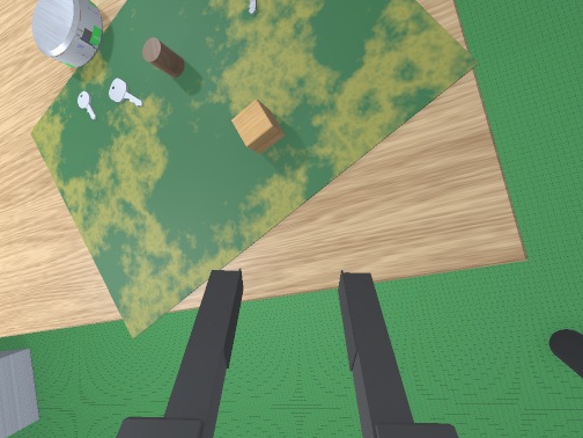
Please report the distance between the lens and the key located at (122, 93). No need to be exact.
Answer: about 339 mm
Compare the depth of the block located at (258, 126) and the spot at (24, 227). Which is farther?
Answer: the spot at (24, 227)
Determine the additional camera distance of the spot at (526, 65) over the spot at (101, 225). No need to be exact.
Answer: about 473 mm
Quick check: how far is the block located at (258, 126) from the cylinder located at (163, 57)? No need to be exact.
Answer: about 136 mm
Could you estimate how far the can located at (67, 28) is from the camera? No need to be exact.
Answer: about 325 mm
